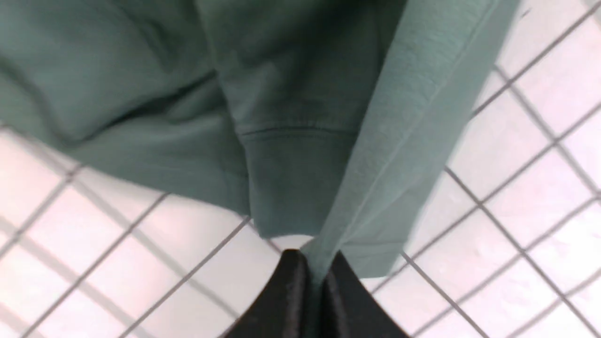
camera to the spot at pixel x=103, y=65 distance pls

19.8 cm.

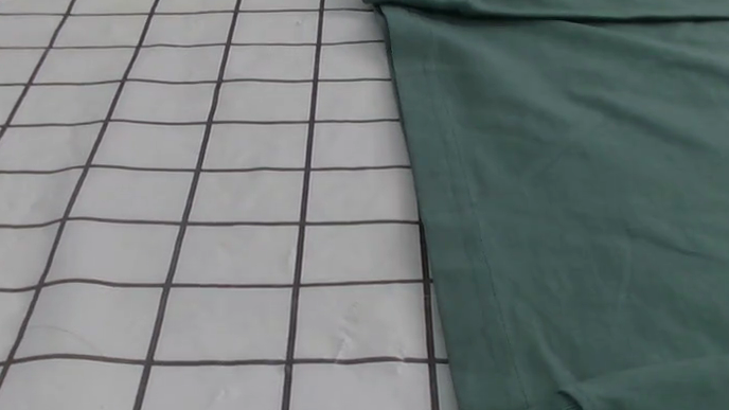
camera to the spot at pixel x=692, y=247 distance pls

36.8 cm.

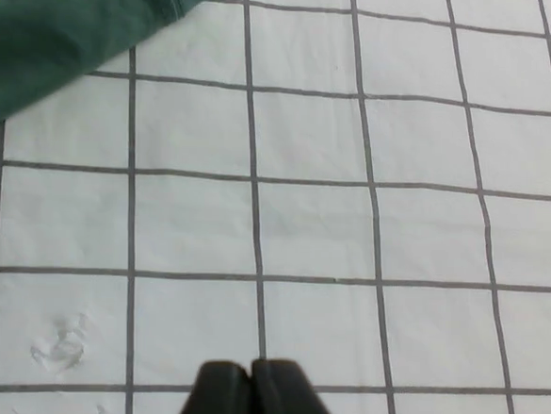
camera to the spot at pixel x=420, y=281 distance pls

33.9 cm.

